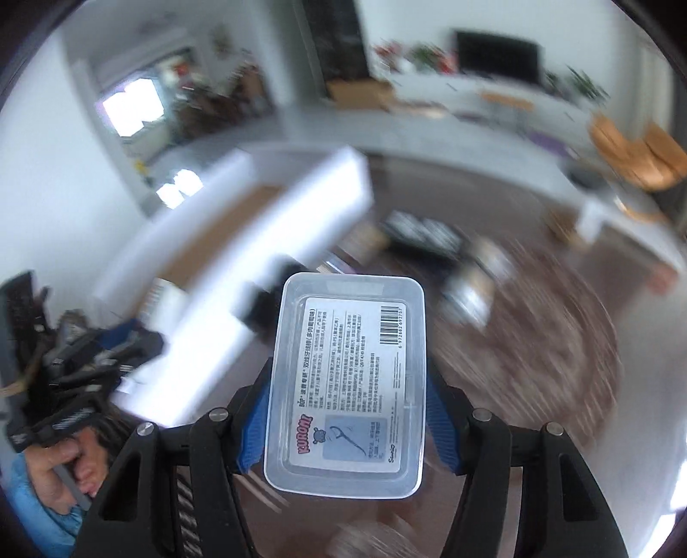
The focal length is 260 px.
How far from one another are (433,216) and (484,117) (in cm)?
247.5

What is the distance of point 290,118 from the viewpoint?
110.85 inches

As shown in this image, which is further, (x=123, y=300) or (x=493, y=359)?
(x=123, y=300)

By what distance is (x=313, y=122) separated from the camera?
8.035ft

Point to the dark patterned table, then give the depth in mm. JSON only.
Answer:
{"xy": [537, 352], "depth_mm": 238}

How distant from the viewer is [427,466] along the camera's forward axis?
0.20 metres

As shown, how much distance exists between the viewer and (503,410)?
8.46 inches

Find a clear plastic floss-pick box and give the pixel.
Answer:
(348, 378)

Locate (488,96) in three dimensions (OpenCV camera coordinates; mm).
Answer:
(1231, -1733, 1574)

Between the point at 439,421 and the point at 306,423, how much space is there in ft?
0.17

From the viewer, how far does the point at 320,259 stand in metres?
0.38

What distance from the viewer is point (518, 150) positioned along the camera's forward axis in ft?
5.01

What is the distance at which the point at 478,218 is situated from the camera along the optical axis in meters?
0.38

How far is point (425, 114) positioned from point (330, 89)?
1098 mm

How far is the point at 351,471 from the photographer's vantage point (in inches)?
3.53

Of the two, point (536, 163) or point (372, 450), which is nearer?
point (372, 450)

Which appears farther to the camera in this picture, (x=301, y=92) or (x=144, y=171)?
(x=301, y=92)

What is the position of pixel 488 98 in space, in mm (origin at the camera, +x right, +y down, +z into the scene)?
(1231, -1714, 1585)

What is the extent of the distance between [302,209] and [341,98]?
2.82 metres
